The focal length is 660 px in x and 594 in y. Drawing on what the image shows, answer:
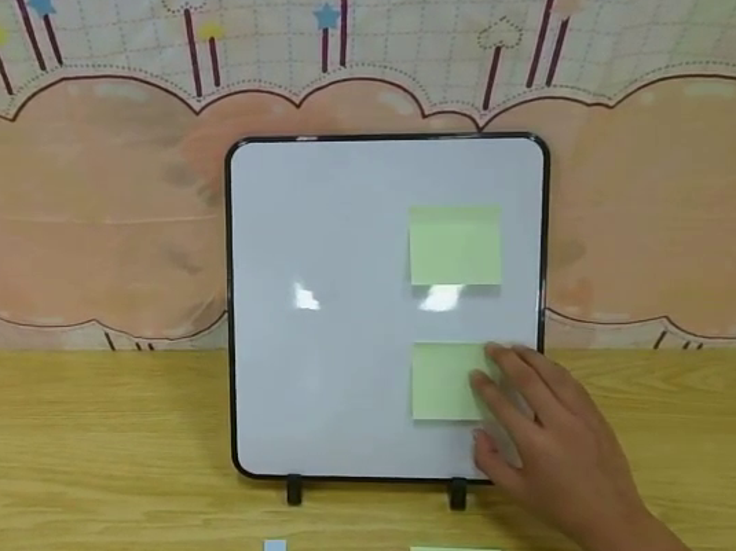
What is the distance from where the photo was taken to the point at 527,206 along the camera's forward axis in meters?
0.589

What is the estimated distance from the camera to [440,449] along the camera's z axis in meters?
0.611

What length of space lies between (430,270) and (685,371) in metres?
0.358

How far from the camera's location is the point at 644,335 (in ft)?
2.541

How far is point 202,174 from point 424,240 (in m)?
0.209

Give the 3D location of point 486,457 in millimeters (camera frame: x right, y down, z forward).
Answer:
(97, 168, 568)

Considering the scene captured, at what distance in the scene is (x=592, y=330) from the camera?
0.769 m

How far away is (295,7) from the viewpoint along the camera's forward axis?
487 mm

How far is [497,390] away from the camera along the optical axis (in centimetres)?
56.9

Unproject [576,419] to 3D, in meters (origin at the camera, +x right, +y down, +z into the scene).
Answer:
(0.158, 0.123, 0.536)

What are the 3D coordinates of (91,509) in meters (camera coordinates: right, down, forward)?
(-0.259, 0.244, 0.594)

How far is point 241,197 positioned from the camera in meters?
0.574

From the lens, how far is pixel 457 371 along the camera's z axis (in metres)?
0.605

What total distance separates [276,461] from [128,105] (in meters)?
0.375

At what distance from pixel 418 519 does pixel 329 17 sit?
0.478 metres

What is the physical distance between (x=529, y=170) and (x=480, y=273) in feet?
0.346

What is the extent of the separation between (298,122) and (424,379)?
27.4cm

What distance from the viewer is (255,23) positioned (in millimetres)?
493
